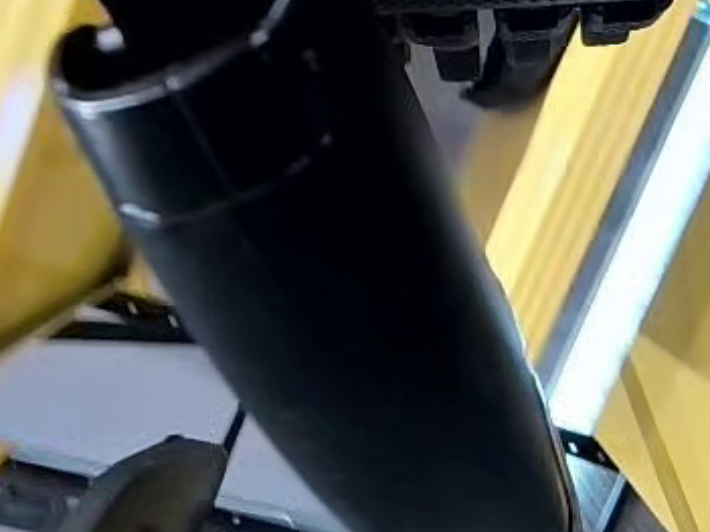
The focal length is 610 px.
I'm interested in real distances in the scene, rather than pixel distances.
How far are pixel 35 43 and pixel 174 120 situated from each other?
418 millimetres

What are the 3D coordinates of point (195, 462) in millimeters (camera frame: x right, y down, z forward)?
(-27, 34, 115)

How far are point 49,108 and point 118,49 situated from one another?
0.423m

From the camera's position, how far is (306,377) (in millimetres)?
63

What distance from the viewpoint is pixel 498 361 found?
2.71 inches

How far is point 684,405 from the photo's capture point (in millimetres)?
758

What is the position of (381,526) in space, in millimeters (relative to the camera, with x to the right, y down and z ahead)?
(4, 32, 78)

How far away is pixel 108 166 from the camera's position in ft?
0.180

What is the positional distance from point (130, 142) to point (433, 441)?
4.3 cm

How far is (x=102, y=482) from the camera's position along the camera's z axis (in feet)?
0.353

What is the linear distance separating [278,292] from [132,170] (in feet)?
0.052

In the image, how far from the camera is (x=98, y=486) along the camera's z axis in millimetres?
107

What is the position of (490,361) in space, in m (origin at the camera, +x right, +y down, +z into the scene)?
(0.015, 0.011, 0.067)

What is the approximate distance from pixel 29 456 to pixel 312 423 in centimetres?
51.2

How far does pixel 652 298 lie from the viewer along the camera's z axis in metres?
0.910

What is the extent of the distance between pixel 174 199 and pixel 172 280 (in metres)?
0.010

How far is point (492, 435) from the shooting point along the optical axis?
7.1 cm

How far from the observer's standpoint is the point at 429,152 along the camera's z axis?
6.1 centimetres
